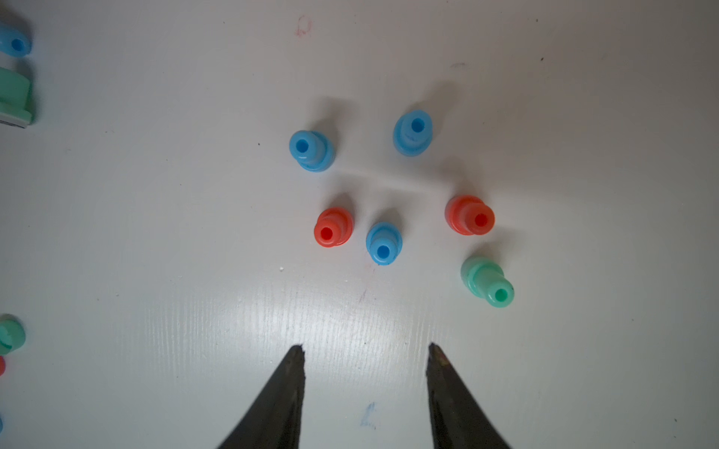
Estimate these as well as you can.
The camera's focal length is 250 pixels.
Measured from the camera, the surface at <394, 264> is 193 millimetres away.
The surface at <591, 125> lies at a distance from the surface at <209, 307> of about 312 millimetres.
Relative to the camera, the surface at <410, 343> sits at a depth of 200 millimetres.
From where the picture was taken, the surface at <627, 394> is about 200 millimetres away.
